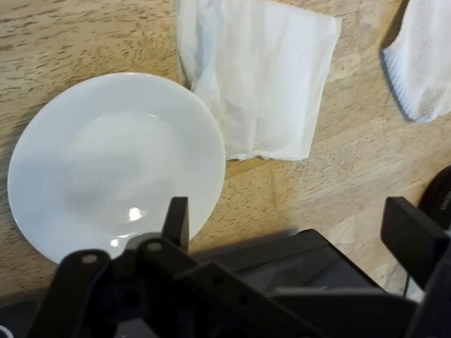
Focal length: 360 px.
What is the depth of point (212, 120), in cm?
30.7
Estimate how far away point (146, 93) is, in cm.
27.6
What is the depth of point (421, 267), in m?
0.131
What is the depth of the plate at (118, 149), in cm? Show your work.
True size: about 16.6 cm
Edge pixels: (8, 192), (220, 137)
Size in pixels = sqrt((220 - 8)^2 + (192 - 137)^2) = 219 px
Depth = focal length * true size / size in pixels = 360 * 16.6 / 219 = 27.3 cm
